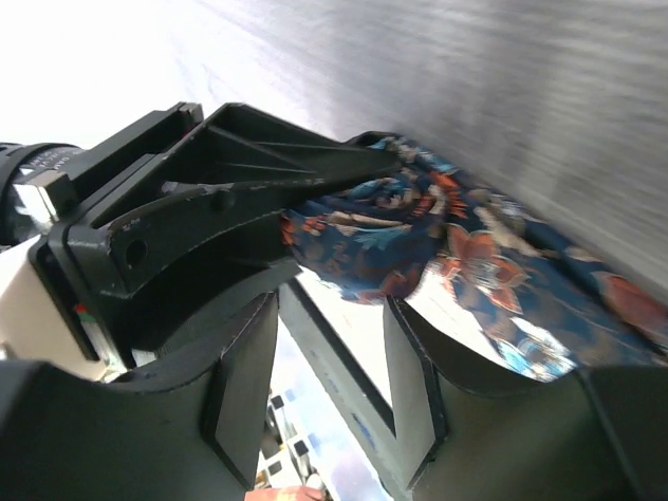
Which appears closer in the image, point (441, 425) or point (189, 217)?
point (441, 425)

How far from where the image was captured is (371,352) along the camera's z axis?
0.31 metres

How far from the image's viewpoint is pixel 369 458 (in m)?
0.43

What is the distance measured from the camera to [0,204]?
147mm

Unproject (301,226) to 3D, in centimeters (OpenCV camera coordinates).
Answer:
(-1.2, -0.9, 15.1)

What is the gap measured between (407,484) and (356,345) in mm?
240

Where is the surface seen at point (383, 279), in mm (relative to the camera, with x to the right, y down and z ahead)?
(18, 11, 155)

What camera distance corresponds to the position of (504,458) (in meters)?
0.05

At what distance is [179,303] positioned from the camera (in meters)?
0.15

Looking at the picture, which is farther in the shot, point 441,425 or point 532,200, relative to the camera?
point 532,200

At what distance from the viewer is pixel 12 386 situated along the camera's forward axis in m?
0.03

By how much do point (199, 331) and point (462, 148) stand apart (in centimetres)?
11.7

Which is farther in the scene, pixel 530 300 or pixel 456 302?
pixel 456 302

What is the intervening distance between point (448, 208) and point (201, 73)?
16.40 inches

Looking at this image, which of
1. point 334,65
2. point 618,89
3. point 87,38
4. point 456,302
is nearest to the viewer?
point 618,89

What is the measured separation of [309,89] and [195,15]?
0.24 m

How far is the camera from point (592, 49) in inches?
3.83

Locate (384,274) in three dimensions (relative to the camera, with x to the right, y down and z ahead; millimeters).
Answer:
(19, 9, 153)

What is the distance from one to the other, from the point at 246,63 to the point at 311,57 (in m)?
0.12

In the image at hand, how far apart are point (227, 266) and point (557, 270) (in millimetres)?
117

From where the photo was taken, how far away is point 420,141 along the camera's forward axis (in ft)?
0.55

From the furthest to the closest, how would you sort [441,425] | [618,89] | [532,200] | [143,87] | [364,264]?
[143,87]
[364,264]
[532,200]
[618,89]
[441,425]

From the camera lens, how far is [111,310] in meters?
0.13
